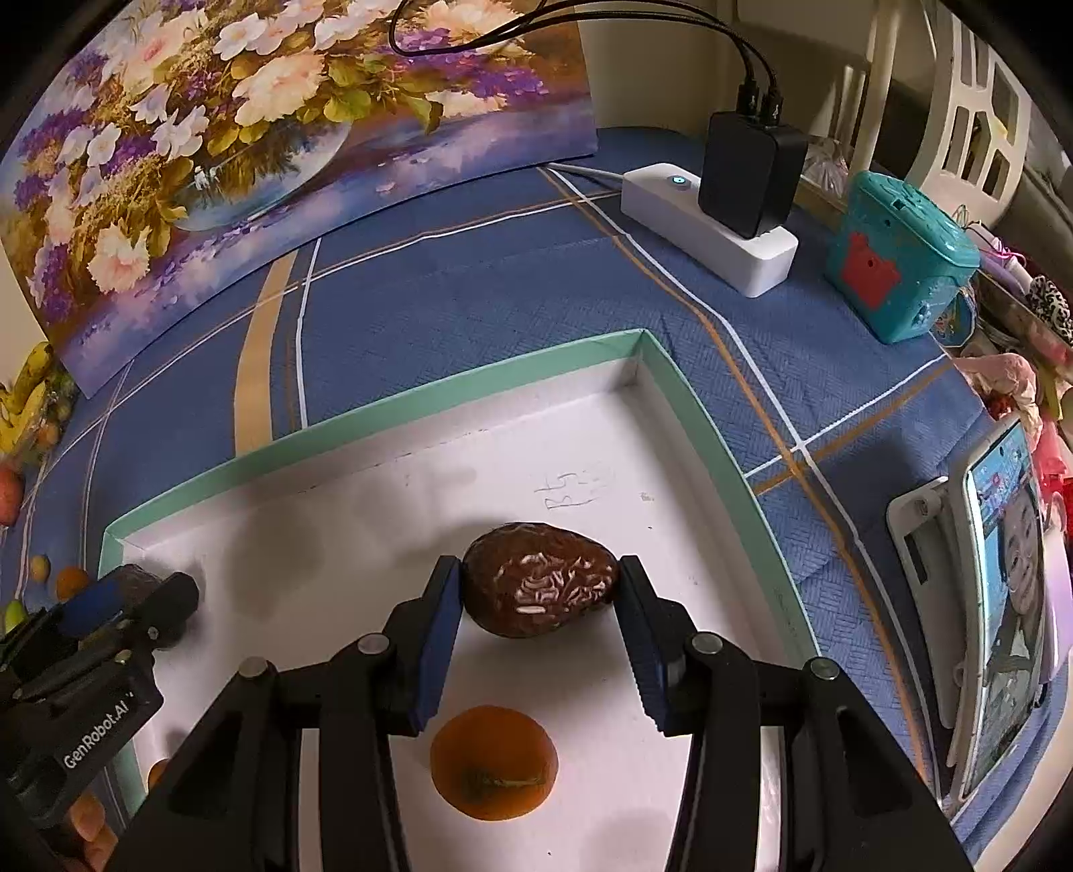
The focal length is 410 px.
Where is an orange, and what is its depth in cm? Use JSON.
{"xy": [492, 762], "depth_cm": 8.2}
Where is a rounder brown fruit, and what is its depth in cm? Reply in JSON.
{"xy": [540, 581], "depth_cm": 10.4}
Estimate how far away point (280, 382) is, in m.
0.184
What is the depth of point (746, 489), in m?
0.112
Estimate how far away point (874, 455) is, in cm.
14.0
